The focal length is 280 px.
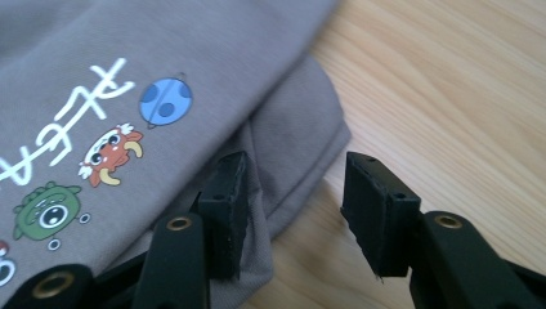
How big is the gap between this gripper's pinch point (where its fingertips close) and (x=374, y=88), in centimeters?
6.3

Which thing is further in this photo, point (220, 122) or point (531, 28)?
point (531, 28)

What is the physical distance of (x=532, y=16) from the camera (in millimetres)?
167

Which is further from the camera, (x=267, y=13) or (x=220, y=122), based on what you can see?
(x=267, y=13)

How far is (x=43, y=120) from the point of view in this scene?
97mm

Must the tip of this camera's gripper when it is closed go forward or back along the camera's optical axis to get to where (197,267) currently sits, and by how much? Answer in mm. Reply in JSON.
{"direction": "back", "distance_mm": 58}

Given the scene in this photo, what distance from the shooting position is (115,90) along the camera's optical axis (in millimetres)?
103

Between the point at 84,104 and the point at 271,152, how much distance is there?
0.227 feet

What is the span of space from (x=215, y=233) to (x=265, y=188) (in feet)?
0.100

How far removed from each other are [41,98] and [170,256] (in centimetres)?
8.6

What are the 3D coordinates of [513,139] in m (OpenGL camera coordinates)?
(0.117, 0.007, -0.135)

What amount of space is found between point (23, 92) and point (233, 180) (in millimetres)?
88

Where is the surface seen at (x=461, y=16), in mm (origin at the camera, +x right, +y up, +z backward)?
(111, 81, -163)

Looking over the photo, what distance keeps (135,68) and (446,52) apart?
0.156 m

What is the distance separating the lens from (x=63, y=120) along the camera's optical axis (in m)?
0.097

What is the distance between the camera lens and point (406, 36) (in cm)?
15.5

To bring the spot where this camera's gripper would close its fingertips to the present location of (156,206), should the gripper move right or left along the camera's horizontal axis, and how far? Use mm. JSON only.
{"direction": "left", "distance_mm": 46}

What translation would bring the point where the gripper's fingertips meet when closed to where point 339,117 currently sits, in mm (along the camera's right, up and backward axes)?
(18, 21, -2)

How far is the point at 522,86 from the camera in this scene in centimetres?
14.6

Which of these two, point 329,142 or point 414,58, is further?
point 414,58

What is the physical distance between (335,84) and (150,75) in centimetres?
8.1

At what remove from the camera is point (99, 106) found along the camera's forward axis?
0.100 metres

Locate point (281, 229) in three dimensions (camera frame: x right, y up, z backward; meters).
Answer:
(0.003, -0.026, -0.097)

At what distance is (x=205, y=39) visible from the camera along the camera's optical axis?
117 mm

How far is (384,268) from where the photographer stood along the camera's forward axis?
73mm
